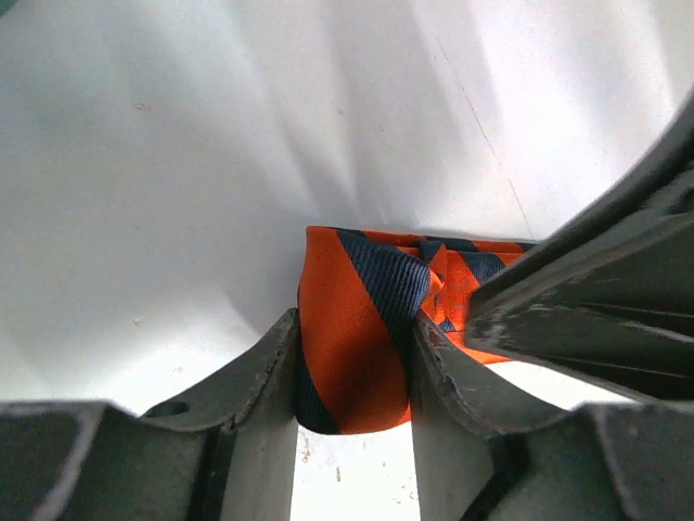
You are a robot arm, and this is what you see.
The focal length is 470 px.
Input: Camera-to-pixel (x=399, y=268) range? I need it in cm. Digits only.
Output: 12.0
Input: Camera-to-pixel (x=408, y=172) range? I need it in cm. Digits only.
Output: 19.9
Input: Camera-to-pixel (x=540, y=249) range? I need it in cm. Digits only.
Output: 15.8
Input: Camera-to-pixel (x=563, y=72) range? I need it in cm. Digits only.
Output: 25.7
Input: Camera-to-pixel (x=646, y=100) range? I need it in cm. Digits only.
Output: 30.7
